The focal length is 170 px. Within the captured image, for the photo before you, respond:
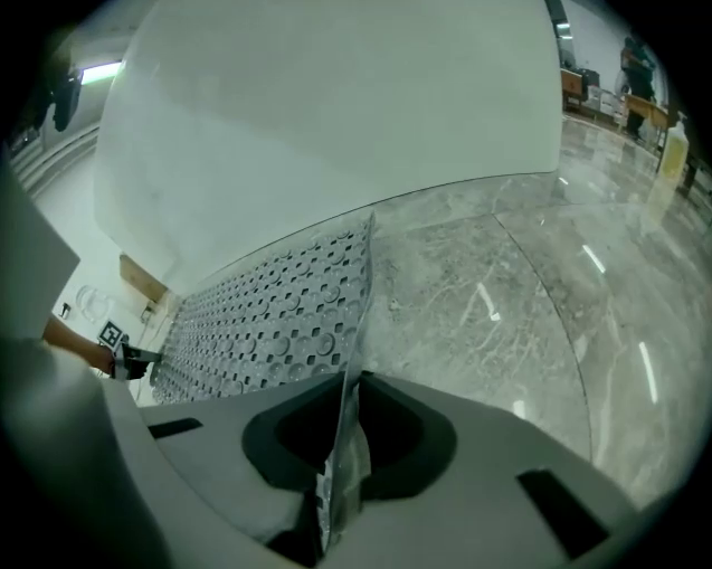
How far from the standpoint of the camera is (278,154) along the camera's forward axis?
0.225 meters

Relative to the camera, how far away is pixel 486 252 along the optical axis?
150mm

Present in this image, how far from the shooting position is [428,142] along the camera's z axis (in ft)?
0.654

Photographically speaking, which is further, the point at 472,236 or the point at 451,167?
the point at 451,167

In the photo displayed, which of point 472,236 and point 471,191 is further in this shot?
point 471,191

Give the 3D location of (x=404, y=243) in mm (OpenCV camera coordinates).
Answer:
(60, -52, 203)

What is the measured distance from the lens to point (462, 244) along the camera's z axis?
0.549 ft

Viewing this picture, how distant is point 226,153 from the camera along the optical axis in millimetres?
210

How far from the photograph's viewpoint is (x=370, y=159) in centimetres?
23.0

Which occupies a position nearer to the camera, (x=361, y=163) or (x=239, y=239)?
(x=361, y=163)

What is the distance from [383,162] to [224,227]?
0.378 m

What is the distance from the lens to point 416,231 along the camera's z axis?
0.673 ft

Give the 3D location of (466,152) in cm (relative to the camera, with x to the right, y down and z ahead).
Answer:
(17.5, -20.9, 19.8)

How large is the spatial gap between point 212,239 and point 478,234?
556 millimetres

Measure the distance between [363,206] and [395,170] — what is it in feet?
0.273

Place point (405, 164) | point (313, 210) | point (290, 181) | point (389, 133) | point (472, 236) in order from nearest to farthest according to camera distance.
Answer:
point (472, 236) → point (389, 133) → point (405, 164) → point (290, 181) → point (313, 210)

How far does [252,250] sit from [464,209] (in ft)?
1.489

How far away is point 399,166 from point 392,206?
67mm

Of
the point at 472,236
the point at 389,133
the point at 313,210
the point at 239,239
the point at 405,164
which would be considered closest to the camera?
the point at 472,236

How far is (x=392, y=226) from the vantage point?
230mm

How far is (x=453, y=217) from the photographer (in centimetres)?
19.5

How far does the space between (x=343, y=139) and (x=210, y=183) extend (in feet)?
0.918

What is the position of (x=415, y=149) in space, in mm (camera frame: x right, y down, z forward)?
(91, -207, 210)
